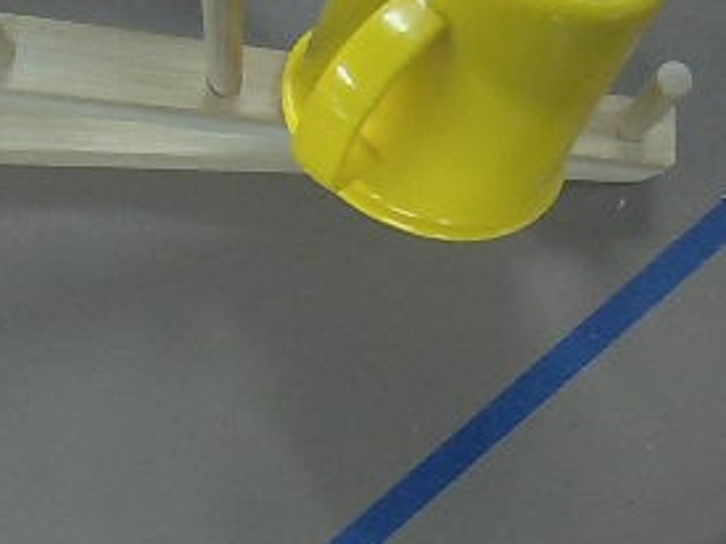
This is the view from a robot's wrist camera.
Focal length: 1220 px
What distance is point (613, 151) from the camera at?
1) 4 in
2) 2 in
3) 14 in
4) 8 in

3

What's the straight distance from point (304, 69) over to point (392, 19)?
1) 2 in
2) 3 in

1

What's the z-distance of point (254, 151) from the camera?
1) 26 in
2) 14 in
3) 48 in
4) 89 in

2

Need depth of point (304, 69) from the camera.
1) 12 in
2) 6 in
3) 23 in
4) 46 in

1

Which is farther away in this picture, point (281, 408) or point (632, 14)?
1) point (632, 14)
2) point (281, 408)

2

